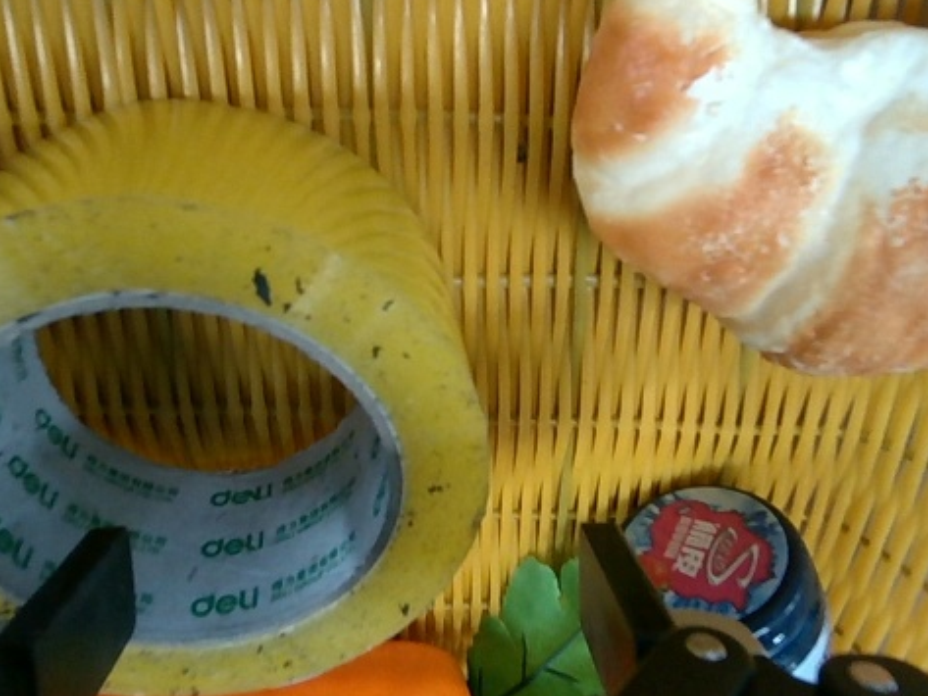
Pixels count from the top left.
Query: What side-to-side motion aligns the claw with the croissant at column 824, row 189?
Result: 7.6 centimetres right, more or less.
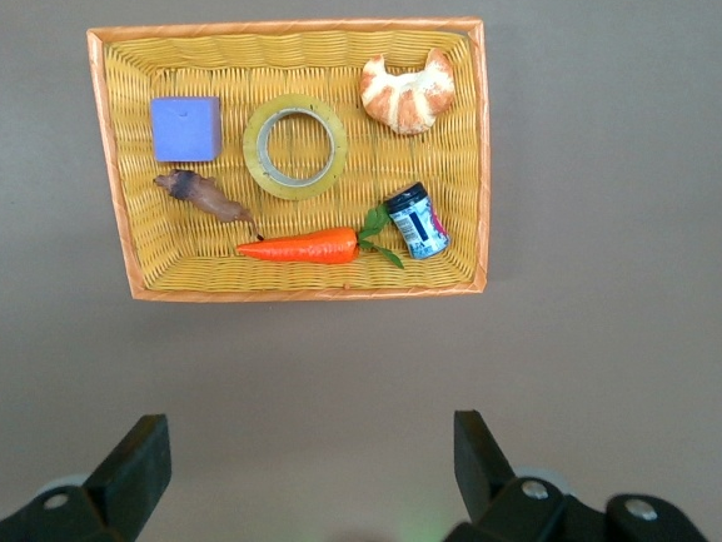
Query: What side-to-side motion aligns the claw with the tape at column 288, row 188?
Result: 4.8 centimetres left, more or less.
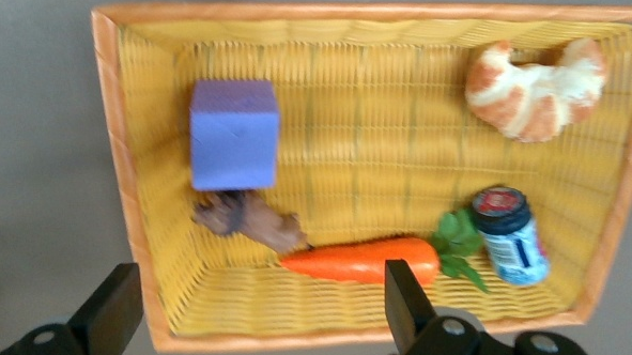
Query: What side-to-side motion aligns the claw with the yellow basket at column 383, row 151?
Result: 9.4 centimetres right, more or less.
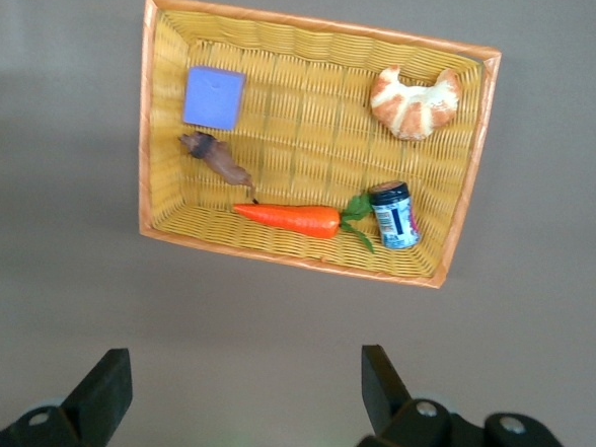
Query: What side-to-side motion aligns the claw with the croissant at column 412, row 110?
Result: 17.2 centimetres right, more or less.
